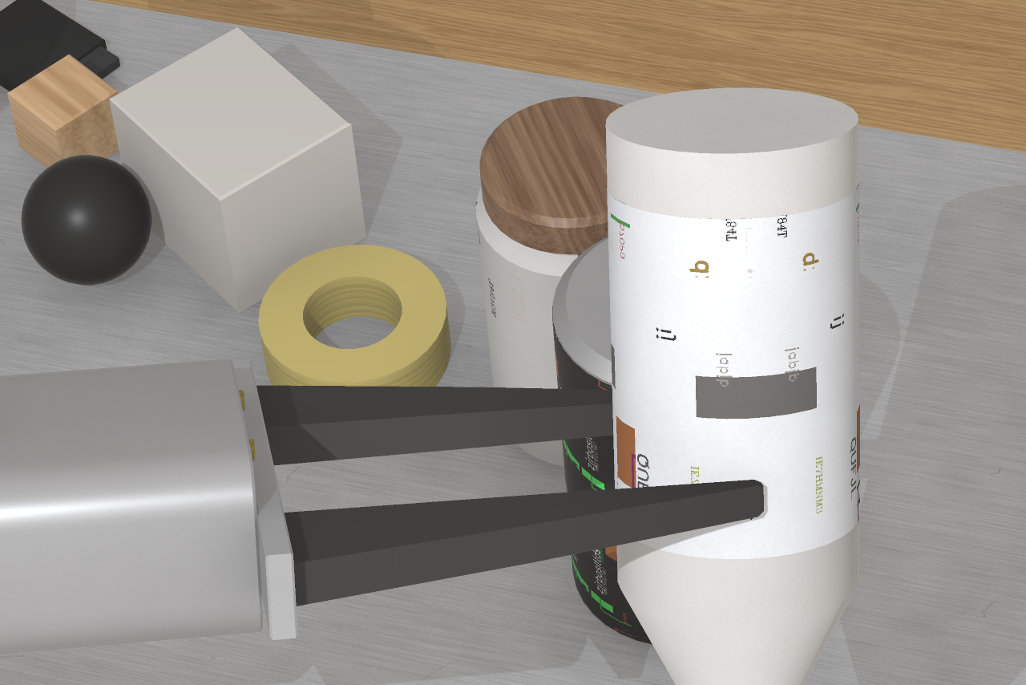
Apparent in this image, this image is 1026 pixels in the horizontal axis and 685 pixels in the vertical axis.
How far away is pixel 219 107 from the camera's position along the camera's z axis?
1.18 metres

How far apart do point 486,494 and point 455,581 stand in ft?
0.12

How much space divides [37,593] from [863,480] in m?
0.40

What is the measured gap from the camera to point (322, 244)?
47.08 inches

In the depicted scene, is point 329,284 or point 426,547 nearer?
point 426,547

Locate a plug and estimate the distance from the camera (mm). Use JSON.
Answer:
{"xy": [46, 42], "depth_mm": 1275}

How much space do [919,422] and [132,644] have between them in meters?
0.26

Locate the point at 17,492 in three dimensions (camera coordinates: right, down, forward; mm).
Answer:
(-108, 33, 787)

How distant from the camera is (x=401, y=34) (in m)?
2.37

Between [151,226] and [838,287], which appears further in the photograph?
[151,226]

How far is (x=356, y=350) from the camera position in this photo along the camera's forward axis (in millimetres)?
1149

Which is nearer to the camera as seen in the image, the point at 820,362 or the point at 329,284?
the point at 820,362

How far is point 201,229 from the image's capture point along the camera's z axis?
46.36 inches

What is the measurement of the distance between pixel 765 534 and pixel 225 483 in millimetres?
126

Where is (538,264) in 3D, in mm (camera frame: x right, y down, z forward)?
(7, -23, 1065)

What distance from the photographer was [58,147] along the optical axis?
1222mm

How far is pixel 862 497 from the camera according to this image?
1.12 meters

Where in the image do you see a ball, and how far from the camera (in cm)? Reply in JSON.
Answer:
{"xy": [86, 220], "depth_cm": 117.2}

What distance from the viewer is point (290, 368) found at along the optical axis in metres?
1.15
